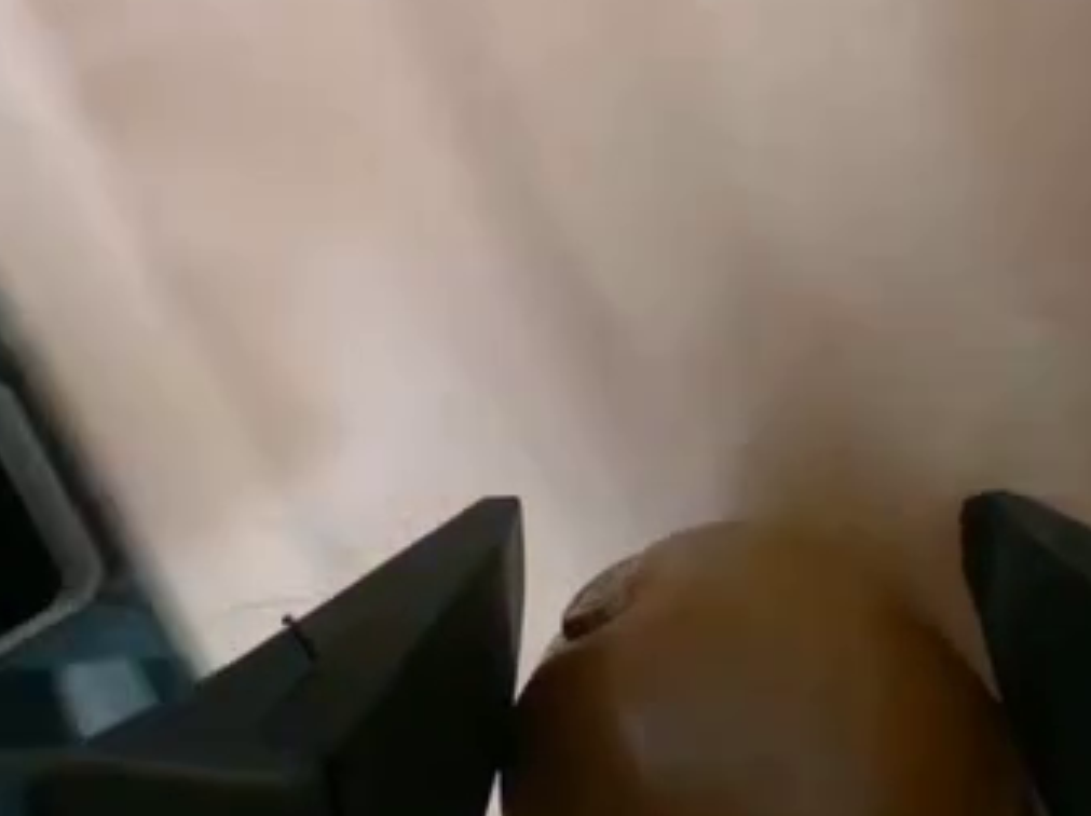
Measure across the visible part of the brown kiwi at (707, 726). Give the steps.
Real span ≈ 4.2 cm
Opposite edges: (516, 726), (1005, 726)
Span in the image = 1005 - 516 = 489 px
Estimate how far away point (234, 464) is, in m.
0.15
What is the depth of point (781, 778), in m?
0.08
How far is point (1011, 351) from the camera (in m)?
0.10
